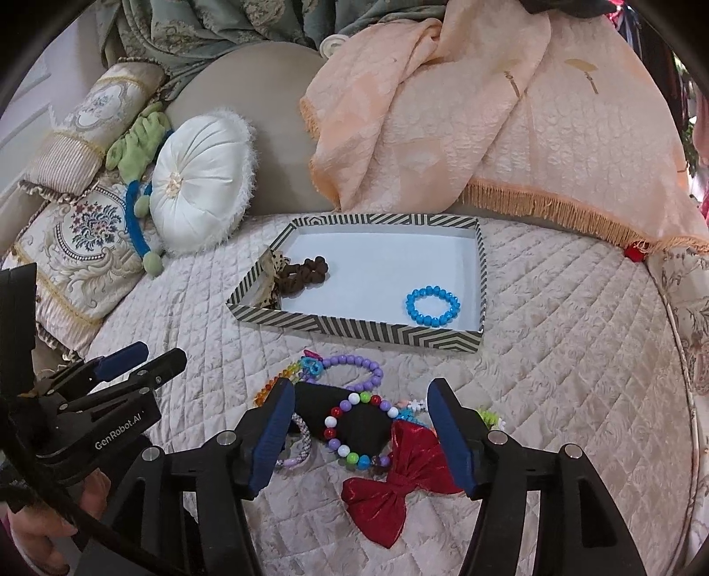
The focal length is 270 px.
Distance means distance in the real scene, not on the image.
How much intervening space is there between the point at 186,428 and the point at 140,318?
0.34 metres

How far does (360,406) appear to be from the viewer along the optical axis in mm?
211

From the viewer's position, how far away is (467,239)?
1.296 ft

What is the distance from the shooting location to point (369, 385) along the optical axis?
260 mm

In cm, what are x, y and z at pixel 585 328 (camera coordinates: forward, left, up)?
(24.7, -27.8, -1.6)

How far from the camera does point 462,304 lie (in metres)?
0.31

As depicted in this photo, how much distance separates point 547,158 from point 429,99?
220 millimetres

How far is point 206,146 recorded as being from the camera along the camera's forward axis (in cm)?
45.5

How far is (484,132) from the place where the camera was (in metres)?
0.32

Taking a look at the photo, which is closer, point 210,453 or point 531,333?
point 210,453

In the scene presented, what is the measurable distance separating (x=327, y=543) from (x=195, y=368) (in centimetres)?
27.5

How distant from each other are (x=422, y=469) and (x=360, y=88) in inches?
21.79

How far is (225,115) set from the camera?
480 mm

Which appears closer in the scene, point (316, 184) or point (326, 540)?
point (326, 540)

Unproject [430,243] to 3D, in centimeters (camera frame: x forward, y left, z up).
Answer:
(40.4, -11.4, 11.0)

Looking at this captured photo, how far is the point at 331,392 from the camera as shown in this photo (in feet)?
0.75

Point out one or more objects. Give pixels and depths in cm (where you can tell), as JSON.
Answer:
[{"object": "multicolour bead bracelet", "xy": [357, 432]}, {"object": "striped tray", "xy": [355, 330], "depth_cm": 29.4}, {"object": "blue bead bracelet", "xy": [432, 307]}, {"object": "brown scrunchie", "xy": [306, 271], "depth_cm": 37.7}, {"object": "red bow", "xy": [399, 483], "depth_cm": 17.4}, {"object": "purple bead bracelet", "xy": [355, 368]}]

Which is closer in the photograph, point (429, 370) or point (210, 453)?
point (210, 453)
